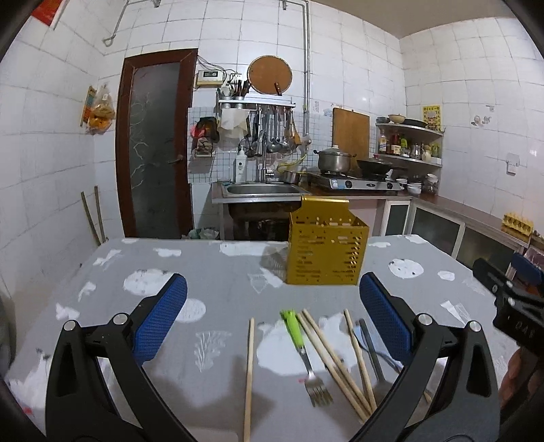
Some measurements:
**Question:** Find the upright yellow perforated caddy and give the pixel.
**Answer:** 326,250

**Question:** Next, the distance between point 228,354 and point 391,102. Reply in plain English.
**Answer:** Somewhere around 2.51 m.

